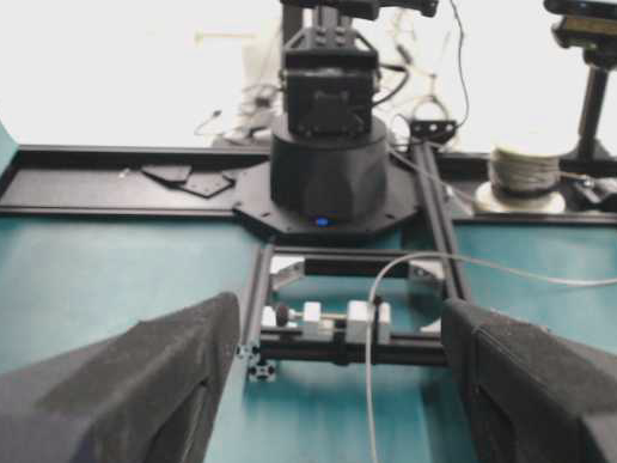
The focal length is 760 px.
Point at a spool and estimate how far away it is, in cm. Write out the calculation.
Location: (524, 170)
Edge pixels: (520, 211), (521, 135)
Apparent span = √((521 − 520)² + (211 − 135)²) = 76 px
True span ≈ 8.6 cm
Distance from the camera = focal length × true span ÷ apparent span = 760 × 8.6 ÷ 76 = 86.0 cm
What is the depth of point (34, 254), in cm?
74.9
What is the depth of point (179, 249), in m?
0.762
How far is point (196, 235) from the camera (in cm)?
78.8
